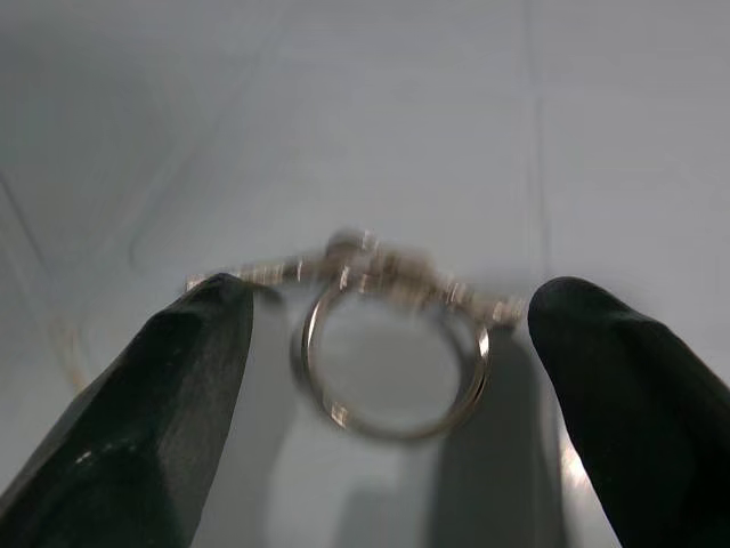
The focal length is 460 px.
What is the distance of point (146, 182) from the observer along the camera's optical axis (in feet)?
0.445

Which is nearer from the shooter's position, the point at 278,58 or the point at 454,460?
the point at 454,460

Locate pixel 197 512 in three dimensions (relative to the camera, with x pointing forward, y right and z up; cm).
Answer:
(6.7, -2.5, -3.5)

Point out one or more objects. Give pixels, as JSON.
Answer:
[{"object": "ring", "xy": [375, 264]}]

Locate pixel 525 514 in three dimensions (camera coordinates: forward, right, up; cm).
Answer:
(9.1, 3.2, -4.8)

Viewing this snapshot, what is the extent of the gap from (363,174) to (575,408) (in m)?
0.089

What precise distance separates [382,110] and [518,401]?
0.107 metres

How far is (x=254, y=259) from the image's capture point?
0.116m

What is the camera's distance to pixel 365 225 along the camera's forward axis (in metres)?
0.124

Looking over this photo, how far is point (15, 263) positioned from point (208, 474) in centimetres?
8.9

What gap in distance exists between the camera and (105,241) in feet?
0.402

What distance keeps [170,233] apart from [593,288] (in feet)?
0.341

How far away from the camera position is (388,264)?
114 millimetres

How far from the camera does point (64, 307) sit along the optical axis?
0.358 feet

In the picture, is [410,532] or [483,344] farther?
[483,344]

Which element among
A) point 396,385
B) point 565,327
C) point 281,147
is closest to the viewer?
point 565,327

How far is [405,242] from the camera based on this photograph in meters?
0.122

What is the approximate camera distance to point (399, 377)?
106 millimetres
